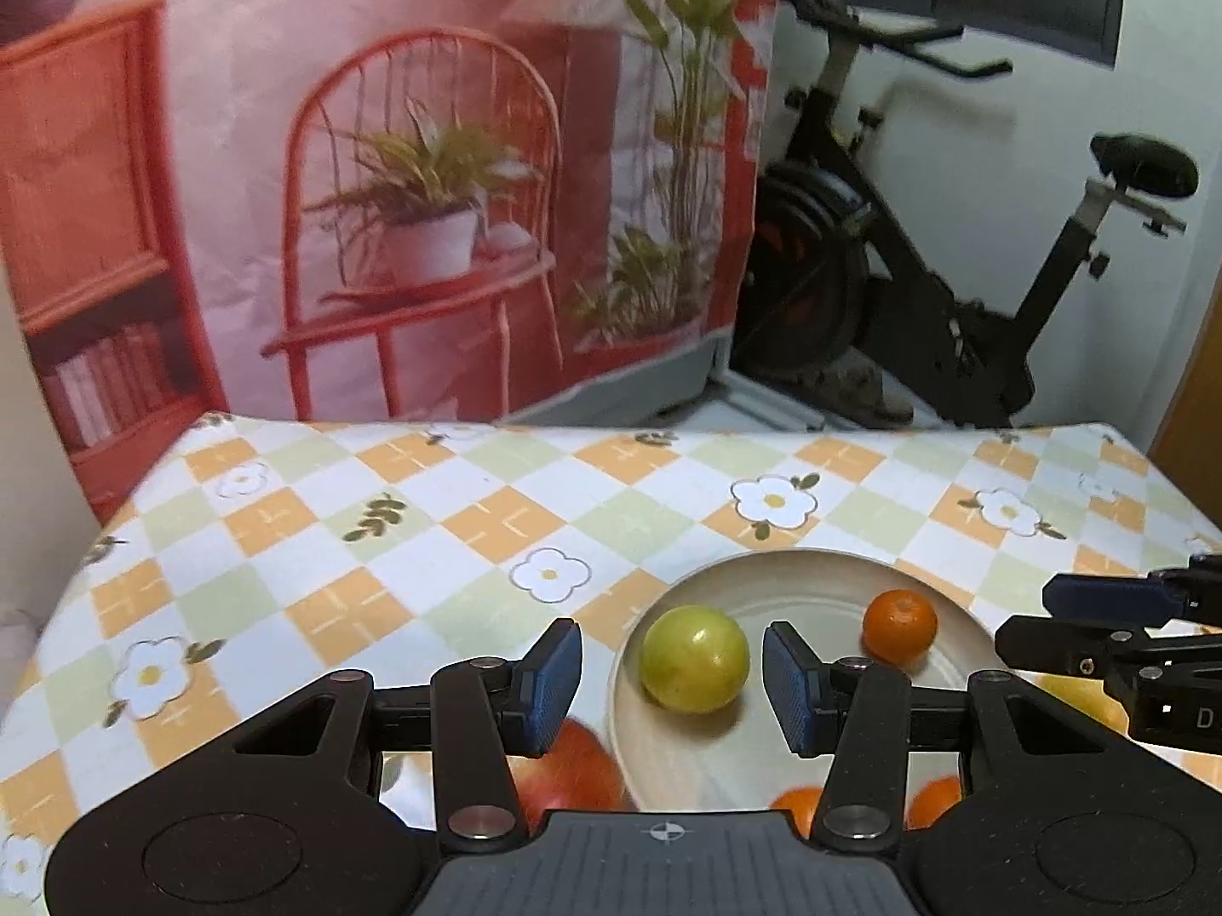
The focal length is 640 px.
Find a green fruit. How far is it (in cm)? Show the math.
Pixel: (695, 659)
Endpoints: (693, 604), (693, 716)
Apparent size = 716 - 604 = 112 px
True size ≈ 4.9 cm
Distance from the camera = focal length * true size / apparent size = 640 * 4.9 / 112 = 28.0 cm
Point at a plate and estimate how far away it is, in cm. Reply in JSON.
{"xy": [963, 633], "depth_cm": 30.3}
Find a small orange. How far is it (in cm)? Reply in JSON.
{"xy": [901, 626], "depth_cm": 29.5}
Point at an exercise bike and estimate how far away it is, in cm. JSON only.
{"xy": [920, 276], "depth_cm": 105.3}
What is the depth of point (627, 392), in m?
1.213
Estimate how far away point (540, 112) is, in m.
0.768
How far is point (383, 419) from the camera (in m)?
0.821
